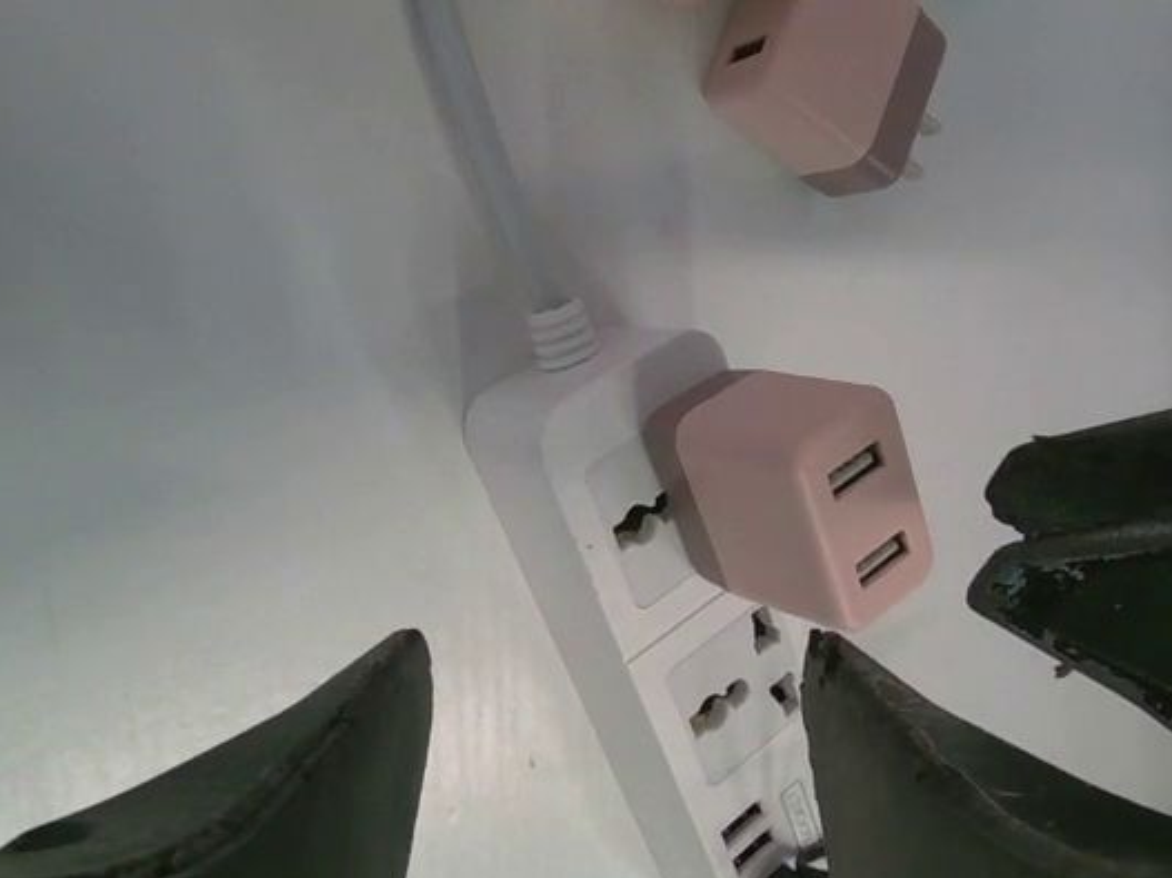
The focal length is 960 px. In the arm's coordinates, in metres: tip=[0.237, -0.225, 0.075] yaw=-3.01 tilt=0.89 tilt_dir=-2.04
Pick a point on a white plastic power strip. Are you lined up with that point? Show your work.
White plastic power strip: pixel (650, 634)
Where the gripper would land if it went straight down: (439, 574)
Error right in the picture ≈ 0.034 m
Error up in the picture ≈ -0.013 m
Picture right, in the arm's axes = (cos(yaw), sin(yaw)) = (cos(-3.01), sin(-3.01)) = (-0.991, -0.131)
Picture up, in the arm's axes = (-sin(yaw), cos(yaw)) = (0.131, -0.991)
Move = error right × picture right + error up × picture up = 0.034 × (-0.991, -0.131) + (-0.013) × (0.131, -0.991) = (-0.035, 0.008) m
New position = tip + move = (0.237, -0.225) + (-0.035, 0.008) = (0.202, -0.217) m
Length of the move = √((-0.035)² + 0.008²) = 0.036 m
Lined up (within 0.02 m)? 0.036 ≥ 0.02, so no
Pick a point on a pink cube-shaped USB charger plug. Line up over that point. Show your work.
Pink cube-shaped USB charger plug: pixel (783, 494)
Where the gripper would land if it went straight down: (439, 574)
Error right in the picture ≈ 0.030 m
Error up in the picture ≈ 0.022 m
Picture right, in the arm's axes = (cos(yaw), sin(yaw)) = (cos(-3.01), sin(-3.01)) = (-0.991, -0.131)
Picture up, in the arm's axes = (-sin(yaw), cos(yaw)) = (0.131, -0.991)
Move = error right × picture right + error up × picture up = 0.030 × (-0.991, -0.131) + 0.022 × (0.131, -0.991) = (-0.027, -0.026) m
New position = tip + move = (0.237, -0.225) + (-0.027, -0.026) = (0.210, -0.251) m
Length of the move = √((-0.027)² + (-0.026)²) = 0.037 m
Already lined up (within 0.02 m)? 0.037 ≥ 0.02, so no
